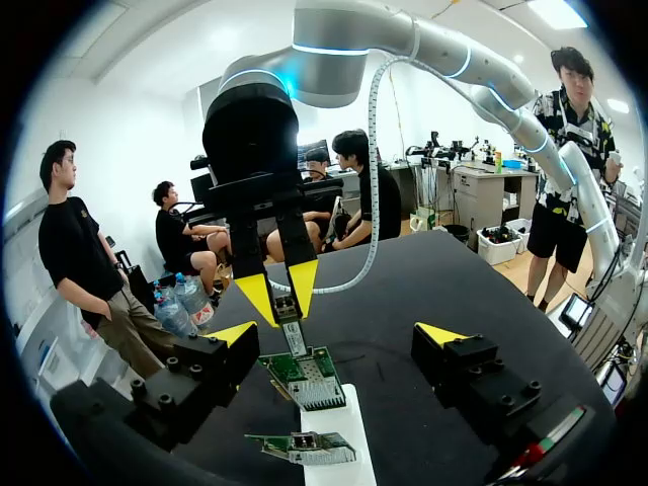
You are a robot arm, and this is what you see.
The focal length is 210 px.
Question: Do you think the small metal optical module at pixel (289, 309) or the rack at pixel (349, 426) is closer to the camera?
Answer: The small metal optical module

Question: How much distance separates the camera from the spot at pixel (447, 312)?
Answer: 13.6 inches

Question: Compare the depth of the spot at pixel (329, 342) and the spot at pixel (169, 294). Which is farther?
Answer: The spot at pixel (169, 294)

